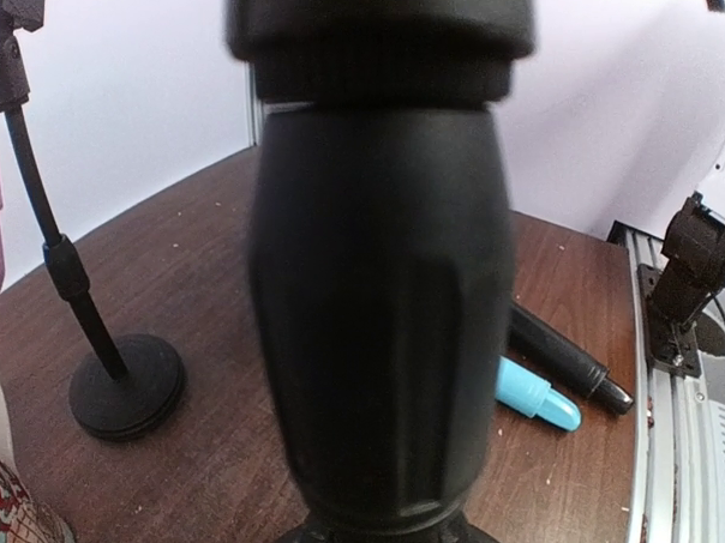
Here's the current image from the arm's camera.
Judging from the image, how far is pixel (x=408, y=520) from pixel (x=721, y=293)? (Unit: mm)
639 millimeters
For this photo, is pixel (x=408, y=520) or pixel (x=721, y=293) closer to the camera?
pixel (x=408, y=520)
Determine whether pixel (x=661, y=130) is located at a distance greater than 300 millimeters from the camera.
yes
Between pixel (x=79, y=62) and pixel (x=618, y=173), which is further from where the shot was taken?
pixel (x=618, y=173)
